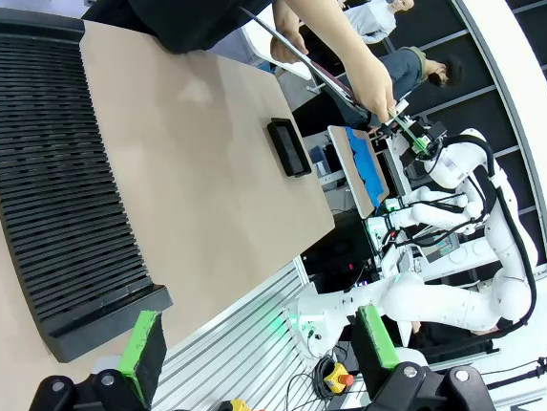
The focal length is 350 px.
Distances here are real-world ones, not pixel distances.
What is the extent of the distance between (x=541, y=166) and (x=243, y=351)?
14.668ft

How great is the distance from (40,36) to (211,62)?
0.511 metres

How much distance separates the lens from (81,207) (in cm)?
39.8

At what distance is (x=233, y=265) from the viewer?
66.6 centimetres

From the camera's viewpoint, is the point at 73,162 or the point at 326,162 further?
the point at 326,162

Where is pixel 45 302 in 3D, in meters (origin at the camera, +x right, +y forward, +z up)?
(-0.253, 0.314, -0.106)

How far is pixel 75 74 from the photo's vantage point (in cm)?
44.5

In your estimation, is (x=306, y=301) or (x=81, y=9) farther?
(x=81, y=9)

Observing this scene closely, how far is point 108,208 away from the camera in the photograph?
1.426 ft

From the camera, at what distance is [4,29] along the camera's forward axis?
333 mm

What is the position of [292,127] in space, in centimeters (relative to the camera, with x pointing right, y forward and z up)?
(6.2, 109.1, 25.0)

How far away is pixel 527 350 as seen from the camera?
2.449 metres

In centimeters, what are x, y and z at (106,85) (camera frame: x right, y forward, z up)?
(-28.4, 52.2, 20.9)

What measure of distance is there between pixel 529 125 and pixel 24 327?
4.858m

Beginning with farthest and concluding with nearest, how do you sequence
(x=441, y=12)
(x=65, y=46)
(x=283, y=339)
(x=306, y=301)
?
(x=441, y=12)
(x=306, y=301)
(x=283, y=339)
(x=65, y=46)

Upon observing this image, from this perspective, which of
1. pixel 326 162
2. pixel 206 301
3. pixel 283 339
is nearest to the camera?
pixel 206 301

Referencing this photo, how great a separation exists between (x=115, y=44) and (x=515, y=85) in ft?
15.039

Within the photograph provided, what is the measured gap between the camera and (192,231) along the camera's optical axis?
597 millimetres

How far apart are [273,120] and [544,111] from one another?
4247mm

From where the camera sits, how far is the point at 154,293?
42.8cm

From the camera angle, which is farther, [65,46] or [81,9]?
[81,9]

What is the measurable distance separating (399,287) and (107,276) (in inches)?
29.93

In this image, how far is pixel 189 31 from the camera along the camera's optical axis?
2.216 feet
